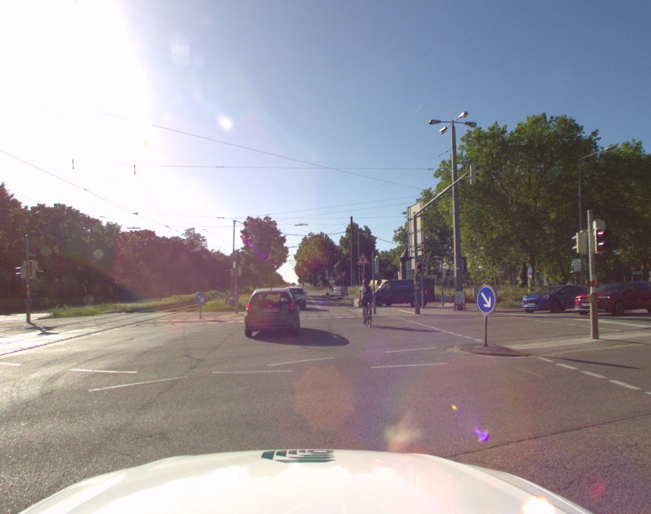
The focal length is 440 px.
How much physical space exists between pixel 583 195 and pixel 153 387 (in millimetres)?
43590

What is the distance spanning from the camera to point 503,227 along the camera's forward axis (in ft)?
140

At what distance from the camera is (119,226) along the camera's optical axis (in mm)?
69307

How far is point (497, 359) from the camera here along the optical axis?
8.47 m

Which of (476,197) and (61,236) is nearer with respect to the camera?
(476,197)

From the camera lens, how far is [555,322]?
16.4 m

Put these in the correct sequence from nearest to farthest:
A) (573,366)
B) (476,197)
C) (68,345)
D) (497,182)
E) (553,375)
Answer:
(553,375)
(573,366)
(68,345)
(476,197)
(497,182)

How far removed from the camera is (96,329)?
51.3 feet

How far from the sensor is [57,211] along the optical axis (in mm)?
50155

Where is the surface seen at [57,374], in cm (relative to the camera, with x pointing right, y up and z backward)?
(-485, -209, -745)

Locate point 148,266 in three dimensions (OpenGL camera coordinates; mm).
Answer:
(-31723, -1855, -75710)

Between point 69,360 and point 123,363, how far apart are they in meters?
1.37

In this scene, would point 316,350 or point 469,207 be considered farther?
point 469,207

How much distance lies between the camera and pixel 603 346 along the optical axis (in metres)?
10.1

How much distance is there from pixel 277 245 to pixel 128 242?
33053 mm

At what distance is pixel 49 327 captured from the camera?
1693 cm

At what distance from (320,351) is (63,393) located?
506 centimetres

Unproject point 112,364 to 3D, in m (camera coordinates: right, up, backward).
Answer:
(-4.29, -2.13, -8.39)

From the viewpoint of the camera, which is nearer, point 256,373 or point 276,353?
point 256,373

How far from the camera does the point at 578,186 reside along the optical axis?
41.6 m

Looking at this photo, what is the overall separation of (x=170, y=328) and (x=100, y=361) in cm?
721

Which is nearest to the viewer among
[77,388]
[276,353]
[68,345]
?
[77,388]

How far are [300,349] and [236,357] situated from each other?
1.62 meters
